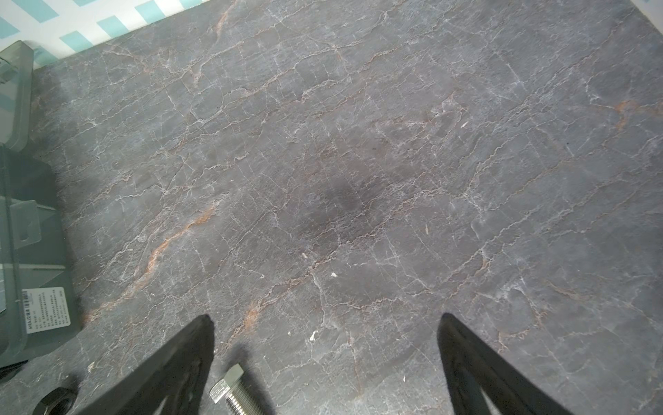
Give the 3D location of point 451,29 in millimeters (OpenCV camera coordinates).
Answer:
(133, -167, 245)

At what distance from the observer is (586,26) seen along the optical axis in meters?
0.225

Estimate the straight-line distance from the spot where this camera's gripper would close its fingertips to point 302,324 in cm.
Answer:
10.8

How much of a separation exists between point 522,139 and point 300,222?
0.686ft

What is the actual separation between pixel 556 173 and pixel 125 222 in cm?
40.4

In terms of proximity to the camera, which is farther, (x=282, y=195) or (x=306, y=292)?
(x=282, y=195)

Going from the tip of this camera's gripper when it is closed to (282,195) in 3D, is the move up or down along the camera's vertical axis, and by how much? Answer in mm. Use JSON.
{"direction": "up", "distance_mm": 53}

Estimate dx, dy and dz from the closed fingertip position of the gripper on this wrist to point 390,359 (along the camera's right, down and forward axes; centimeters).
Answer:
(5.0, 6.3, 8.1)

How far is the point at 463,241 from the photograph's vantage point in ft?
0.622

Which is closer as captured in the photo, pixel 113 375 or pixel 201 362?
pixel 201 362

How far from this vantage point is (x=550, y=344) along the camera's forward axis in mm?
164

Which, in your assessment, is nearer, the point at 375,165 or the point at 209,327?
the point at 209,327

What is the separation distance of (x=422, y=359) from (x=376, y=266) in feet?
0.226

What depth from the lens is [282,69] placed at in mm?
262

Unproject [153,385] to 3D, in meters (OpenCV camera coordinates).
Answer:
(-0.046, 0.047, 0.062)

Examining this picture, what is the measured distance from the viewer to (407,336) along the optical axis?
17.8cm

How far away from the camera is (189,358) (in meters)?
0.077

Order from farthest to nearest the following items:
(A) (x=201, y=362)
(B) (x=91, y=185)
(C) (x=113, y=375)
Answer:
1. (B) (x=91, y=185)
2. (C) (x=113, y=375)
3. (A) (x=201, y=362)

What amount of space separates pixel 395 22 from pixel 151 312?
36.8cm

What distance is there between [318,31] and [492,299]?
0.301 meters

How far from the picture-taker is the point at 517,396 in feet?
0.194

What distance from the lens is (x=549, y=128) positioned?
20.4cm

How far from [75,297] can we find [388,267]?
0.977ft

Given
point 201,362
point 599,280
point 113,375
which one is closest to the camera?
point 201,362

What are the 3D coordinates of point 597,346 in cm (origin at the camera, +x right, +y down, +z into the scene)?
(18.8, 9.6, 16.0)

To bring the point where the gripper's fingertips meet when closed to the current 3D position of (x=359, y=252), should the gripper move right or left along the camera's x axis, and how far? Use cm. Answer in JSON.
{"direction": "right", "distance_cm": 3.0}

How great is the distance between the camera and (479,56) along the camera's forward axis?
0.232m
